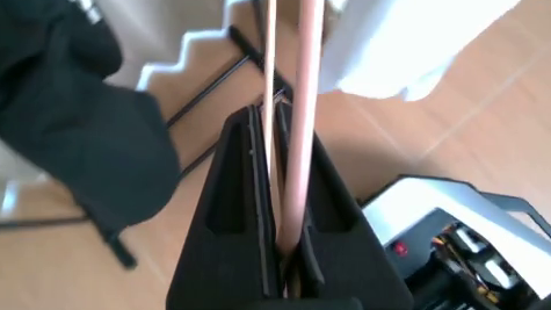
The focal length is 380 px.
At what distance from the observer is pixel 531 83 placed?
125.6cm

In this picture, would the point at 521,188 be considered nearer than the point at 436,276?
No

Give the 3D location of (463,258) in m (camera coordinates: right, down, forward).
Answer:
(0.451, 0.249, 0.990)

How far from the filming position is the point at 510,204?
1029mm

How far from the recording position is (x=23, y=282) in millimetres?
1211

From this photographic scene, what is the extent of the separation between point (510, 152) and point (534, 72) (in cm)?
26.9

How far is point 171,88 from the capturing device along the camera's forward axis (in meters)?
1.287

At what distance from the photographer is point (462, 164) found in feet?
4.029

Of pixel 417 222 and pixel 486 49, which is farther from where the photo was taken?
pixel 486 49

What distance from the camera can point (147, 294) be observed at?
1.192 metres

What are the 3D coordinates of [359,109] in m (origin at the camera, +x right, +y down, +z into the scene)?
(0.263, -0.148, 1.260)

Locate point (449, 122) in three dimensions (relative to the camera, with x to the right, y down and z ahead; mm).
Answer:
(536, -104, 1247)

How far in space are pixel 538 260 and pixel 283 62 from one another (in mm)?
859

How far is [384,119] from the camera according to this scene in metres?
1.254

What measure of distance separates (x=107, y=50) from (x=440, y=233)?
2.792 ft

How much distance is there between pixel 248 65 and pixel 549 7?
0.976 m

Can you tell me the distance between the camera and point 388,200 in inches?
38.18

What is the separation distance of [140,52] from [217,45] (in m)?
0.274

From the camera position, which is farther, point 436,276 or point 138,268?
point 138,268

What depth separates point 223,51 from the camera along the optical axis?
4.254ft

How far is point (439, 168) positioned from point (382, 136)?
0.193m
